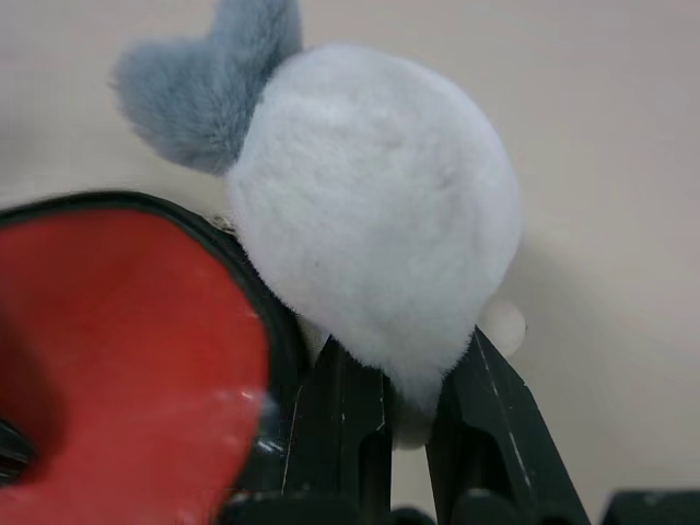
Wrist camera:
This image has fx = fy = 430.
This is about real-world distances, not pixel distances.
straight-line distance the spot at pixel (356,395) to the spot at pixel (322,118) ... 1.6 in
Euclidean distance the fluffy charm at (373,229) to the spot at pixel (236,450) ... 4.0 in
